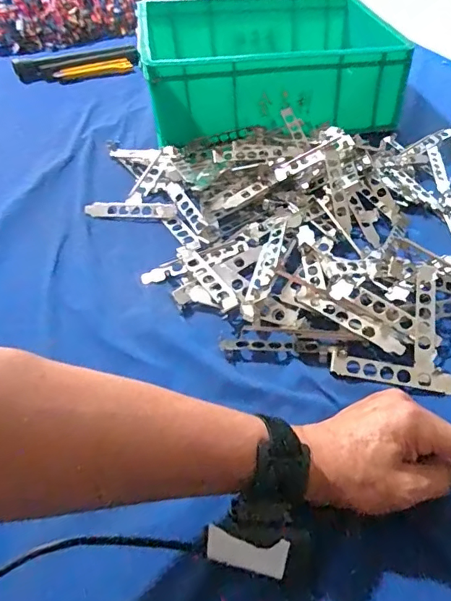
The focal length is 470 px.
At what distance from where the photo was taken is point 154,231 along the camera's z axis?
1.991ft

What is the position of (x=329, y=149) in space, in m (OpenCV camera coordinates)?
(0.137, -0.201, 0.593)

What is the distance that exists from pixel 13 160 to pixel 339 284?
1.764 ft

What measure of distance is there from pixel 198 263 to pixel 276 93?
0.317 meters

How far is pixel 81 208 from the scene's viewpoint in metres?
0.640

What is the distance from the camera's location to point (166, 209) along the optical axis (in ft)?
2.038

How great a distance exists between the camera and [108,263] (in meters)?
0.582

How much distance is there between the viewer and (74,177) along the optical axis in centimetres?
69.0

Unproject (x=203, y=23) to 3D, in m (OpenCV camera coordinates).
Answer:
(-0.044, -0.525, 0.841)

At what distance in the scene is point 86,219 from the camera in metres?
0.630

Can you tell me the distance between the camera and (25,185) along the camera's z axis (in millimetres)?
678

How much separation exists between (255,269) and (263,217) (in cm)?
10.0

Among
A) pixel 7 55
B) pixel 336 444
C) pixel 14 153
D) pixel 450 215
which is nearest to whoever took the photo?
pixel 336 444

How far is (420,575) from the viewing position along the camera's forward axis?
33.7 centimetres

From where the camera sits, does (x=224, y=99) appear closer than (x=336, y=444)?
No

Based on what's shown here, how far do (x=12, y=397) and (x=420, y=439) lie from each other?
0.251 meters

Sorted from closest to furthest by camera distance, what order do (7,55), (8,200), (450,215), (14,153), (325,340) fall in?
(325,340), (450,215), (8,200), (14,153), (7,55)

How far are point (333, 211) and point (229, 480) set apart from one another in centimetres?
36.7

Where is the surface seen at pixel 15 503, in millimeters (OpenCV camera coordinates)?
(-105, 100, 287)

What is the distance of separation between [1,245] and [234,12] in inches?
23.42

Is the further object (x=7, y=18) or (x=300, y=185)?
(x=7, y=18)

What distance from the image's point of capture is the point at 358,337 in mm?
451

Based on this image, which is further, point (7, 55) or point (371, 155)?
point (7, 55)
